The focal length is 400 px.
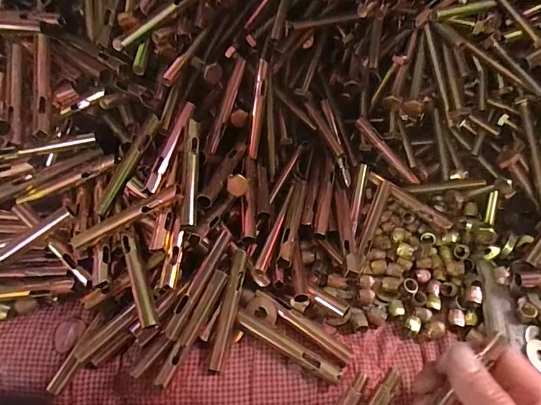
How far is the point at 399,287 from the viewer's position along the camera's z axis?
0.314 meters

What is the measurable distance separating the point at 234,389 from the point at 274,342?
41mm

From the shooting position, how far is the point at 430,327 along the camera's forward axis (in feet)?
0.962

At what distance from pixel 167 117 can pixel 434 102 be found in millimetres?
238

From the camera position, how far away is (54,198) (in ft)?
1.057

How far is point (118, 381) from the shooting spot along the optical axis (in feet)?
0.926

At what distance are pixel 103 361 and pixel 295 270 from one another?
0.150 meters

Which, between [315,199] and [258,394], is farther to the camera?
[315,199]

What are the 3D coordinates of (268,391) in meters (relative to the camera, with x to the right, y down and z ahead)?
(-0.001, 0.129, 0.270)

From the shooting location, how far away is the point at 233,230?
330mm

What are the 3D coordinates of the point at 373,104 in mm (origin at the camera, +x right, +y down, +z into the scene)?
(97, -92, 366)

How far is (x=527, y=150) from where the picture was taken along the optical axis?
32.5cm

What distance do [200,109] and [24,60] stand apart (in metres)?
0.136

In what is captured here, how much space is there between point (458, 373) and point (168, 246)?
20.0 cm

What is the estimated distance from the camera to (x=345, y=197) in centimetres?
34.6

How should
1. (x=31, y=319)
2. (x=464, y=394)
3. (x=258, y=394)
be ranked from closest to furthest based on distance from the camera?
(x=464, y=394) < (x=258, y=394) < (x=31, y=319)

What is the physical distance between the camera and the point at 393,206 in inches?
14.11

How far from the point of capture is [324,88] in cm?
37.9

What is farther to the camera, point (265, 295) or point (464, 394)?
point (265, 295)

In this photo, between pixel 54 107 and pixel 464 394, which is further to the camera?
pixel 54 107

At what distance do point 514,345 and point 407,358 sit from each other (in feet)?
0.248

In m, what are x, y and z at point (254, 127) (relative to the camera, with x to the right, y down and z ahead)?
(-0.014, -0.065, 0.348)

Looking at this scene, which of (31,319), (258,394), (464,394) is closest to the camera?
(464,394)
